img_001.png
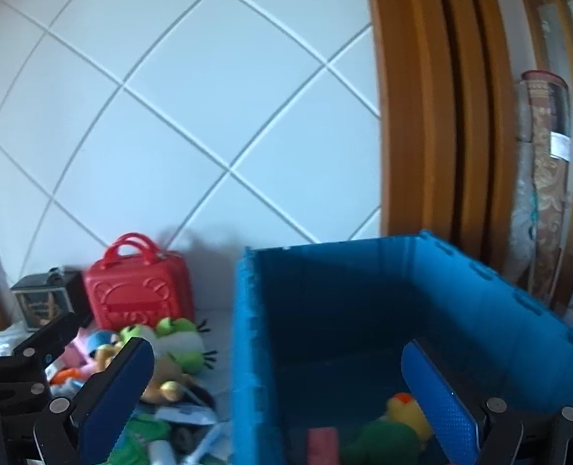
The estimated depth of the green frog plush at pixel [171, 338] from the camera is 618 mm.
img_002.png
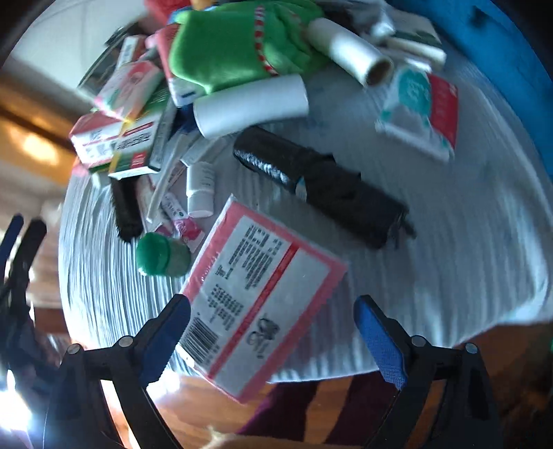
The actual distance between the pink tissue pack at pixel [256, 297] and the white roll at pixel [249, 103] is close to 160 mm.
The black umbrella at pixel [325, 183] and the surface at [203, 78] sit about 138 mm from each other.
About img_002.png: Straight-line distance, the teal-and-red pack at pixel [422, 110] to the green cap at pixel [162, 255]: 280 mm.
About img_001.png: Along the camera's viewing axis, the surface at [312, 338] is 633 mm out.
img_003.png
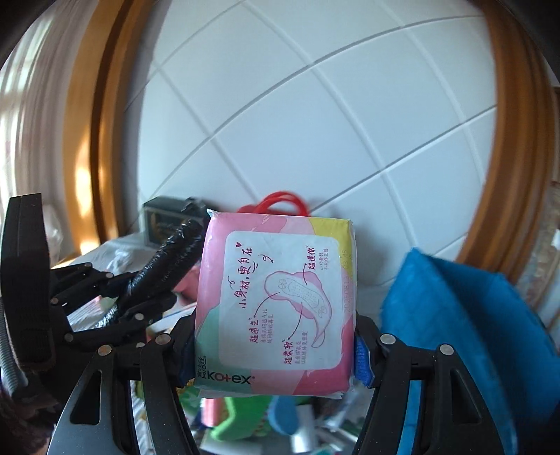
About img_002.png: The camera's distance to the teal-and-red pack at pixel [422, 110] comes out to 137 mm.
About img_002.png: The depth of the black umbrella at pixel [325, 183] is 146 mm.
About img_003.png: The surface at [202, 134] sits 658 mm from the camera.
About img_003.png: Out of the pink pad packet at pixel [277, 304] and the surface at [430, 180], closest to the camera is the pink pad packet at pixel [277, 304].
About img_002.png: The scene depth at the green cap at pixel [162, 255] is 176 mm.
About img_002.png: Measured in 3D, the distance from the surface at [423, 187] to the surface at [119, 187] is 364 mm.
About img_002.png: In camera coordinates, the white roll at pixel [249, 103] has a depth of 163 mm.
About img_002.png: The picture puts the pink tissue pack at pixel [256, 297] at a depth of 126 mm.
